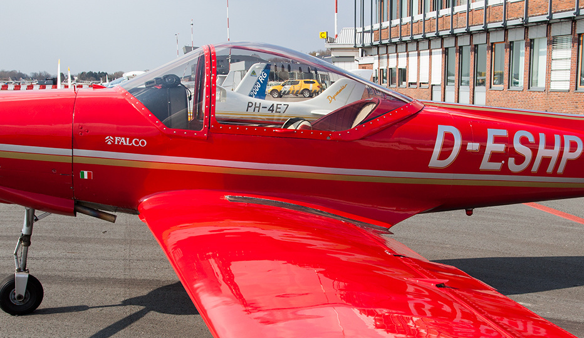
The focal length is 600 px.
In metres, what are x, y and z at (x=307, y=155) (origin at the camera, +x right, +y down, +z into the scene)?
(0.13, -0.10, 4.81)

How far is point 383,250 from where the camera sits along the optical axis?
389cm

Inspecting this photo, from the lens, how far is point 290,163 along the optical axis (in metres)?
4.79

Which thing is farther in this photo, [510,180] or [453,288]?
[510,180]

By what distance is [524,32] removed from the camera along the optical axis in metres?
26.8

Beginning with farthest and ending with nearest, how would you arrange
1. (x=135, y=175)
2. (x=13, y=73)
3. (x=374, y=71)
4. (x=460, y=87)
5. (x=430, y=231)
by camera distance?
(x=13, y=73) > (x=374, y=71) > (x=460, y=87) > (x=430, y=231) > (x=135, y=175)

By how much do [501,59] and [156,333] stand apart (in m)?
27.9

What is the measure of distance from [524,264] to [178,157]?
3745mm

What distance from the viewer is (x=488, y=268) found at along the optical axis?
5.97 m

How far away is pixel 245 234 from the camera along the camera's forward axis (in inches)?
149

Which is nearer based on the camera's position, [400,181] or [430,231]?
[400,181]

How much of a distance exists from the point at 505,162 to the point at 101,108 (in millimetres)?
3339

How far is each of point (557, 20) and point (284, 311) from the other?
83.0ft

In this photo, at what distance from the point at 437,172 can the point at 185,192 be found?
82.1 inches

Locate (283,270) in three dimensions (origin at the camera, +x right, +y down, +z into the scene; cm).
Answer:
(-4, 54, 319)

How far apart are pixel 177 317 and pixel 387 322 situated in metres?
2.74

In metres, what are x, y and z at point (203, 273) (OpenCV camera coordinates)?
(-0.46, 0.55, 3.20)

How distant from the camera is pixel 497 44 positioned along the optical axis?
29318 millimetres

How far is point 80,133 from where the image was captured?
15.4 ft

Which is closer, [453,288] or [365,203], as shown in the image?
[453,288]

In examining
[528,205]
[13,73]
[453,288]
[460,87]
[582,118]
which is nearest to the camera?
[453,288]

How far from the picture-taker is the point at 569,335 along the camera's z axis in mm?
2455

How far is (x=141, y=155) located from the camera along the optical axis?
15.4 ft
